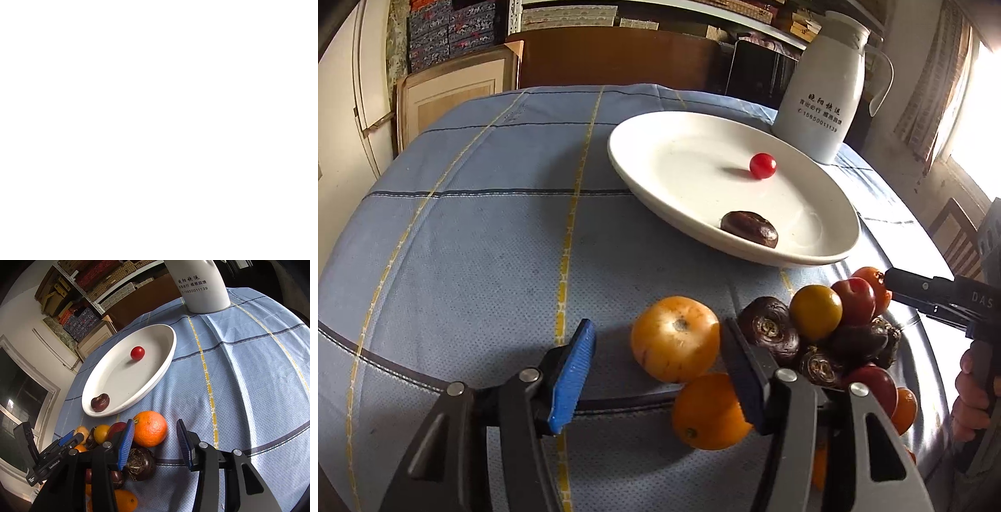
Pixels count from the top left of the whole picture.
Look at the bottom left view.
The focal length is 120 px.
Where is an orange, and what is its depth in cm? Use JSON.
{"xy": [150, 431], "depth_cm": 12.2}
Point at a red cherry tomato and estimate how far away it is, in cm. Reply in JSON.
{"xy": [137, 352], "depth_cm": 24.5}
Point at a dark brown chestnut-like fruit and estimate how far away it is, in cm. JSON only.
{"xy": [100, 402], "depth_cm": 20.4}
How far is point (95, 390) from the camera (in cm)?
28.0
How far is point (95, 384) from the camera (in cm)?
29.2
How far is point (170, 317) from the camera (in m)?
0.33
